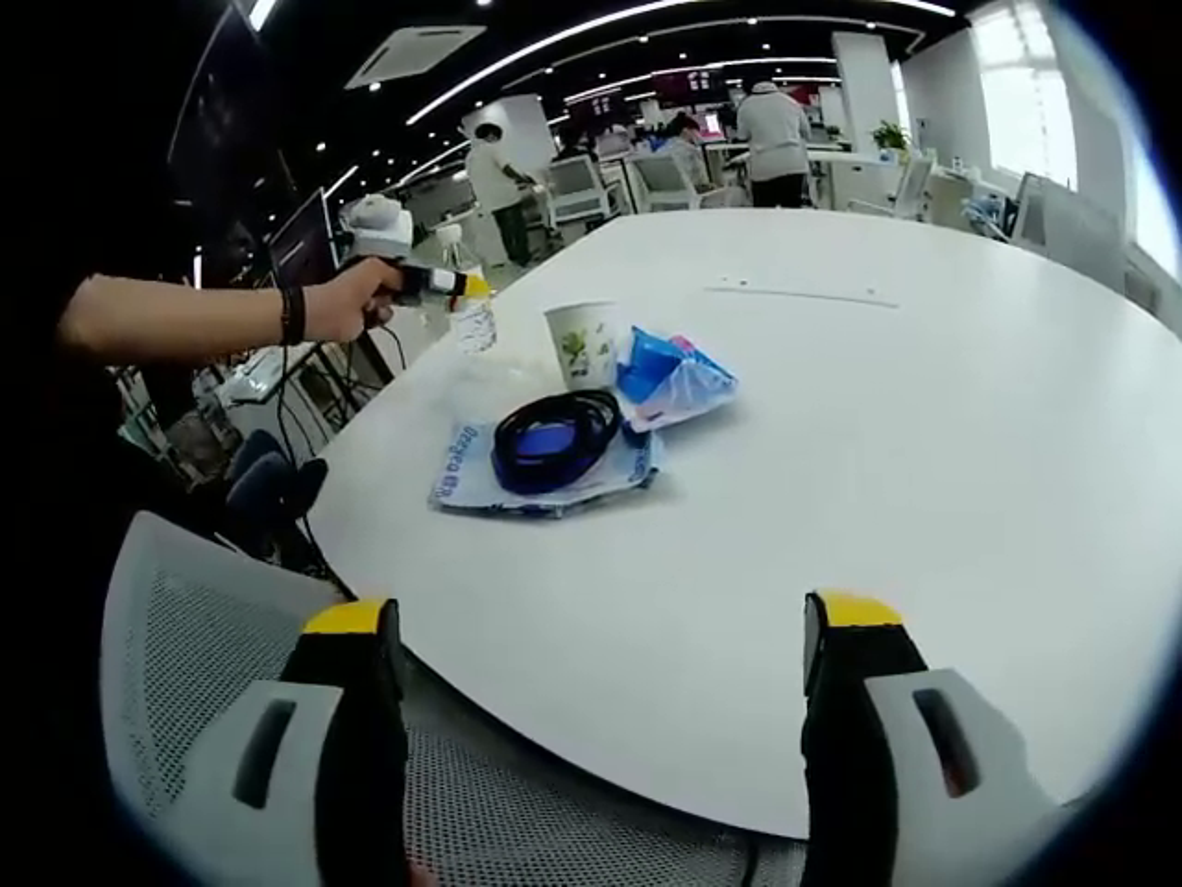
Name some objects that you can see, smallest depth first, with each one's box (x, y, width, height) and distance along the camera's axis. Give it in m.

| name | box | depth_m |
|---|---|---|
| black wristband | [281, 286, 26, 60] | 0.263 |
| blue white plastic packet | [617, 327, 120, 105] | 0.295 |
| coiled black cable | [491, 390, 131, 105] | 0.342 |
| blue white plastic packet | [428, 423, 235, 94] | 0.342 |
| white paper cup | [545, 303, 72, 87] | 0.344 |
| clear plastic bottle | [438, 225, 59, 128] | 0.443 |
| gray mesh chair | [630, 153, 96, 60] | 2.113 |
| gray mesh chair | [547, 155, 72, 72] | 2.515 |

